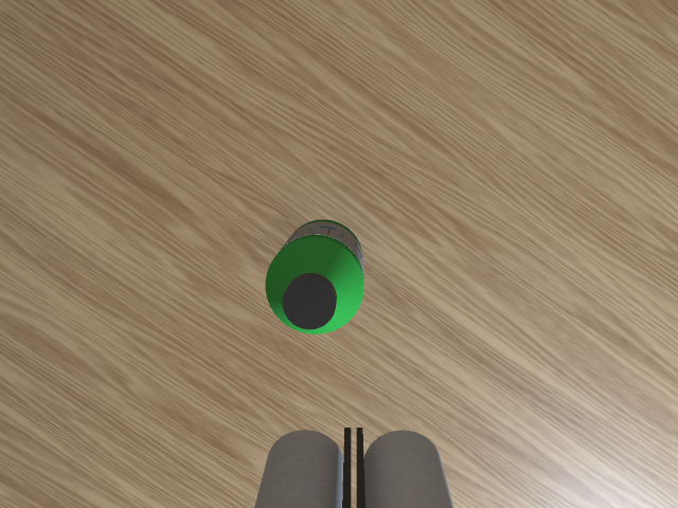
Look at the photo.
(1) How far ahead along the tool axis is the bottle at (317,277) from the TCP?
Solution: Approx. 24.1 centimeters.
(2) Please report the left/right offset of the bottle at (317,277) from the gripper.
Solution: Left: 2.0 centimeters.
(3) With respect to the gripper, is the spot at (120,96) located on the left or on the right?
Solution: Left.
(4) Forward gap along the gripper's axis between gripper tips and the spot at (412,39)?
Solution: Approx. 38.1 centimeters.
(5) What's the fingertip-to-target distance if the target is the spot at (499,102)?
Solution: Approx. 40.2 centimeters.
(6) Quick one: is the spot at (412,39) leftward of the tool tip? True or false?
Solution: False.
